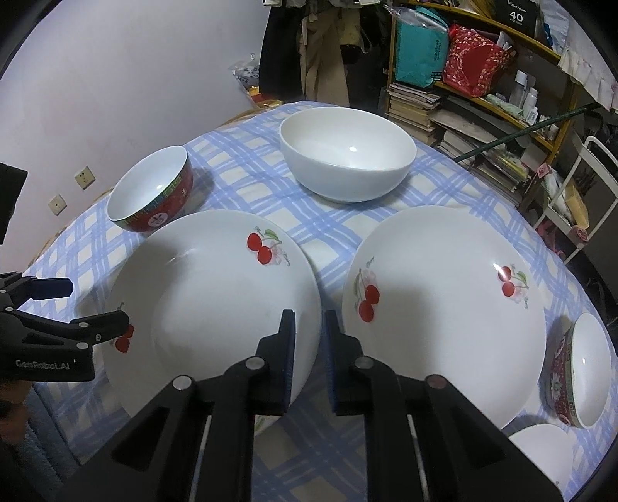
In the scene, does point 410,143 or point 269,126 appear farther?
point 269,126

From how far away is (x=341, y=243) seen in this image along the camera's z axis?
19.9 cm

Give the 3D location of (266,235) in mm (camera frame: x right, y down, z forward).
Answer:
(-33, -16, 186)

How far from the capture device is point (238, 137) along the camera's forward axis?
320 mm

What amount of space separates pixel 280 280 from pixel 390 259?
88 millimetres

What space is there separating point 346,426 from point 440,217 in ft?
0.593

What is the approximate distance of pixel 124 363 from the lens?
13.7cm

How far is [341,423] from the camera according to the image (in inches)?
4.99

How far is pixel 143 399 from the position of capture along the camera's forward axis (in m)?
0.122

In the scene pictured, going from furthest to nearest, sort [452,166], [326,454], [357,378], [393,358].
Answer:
[452,166] > [393,358] > [326,454] > [357,378]

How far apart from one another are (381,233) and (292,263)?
0.228ft

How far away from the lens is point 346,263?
0.611ft

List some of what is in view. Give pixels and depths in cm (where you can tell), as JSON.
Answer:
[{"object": "red-rimmed bowl", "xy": [153, 197]}, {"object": "plain white bowl", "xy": [348, 155], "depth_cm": 25.6}]

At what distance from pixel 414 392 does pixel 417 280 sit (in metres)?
0.127

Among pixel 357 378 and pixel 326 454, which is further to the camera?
pixel 326 454

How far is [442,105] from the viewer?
677 mm

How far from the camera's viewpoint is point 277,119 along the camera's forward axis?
366 millimetres

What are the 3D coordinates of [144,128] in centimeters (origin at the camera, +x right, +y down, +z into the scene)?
(-73.1, -56.8, 75.7)
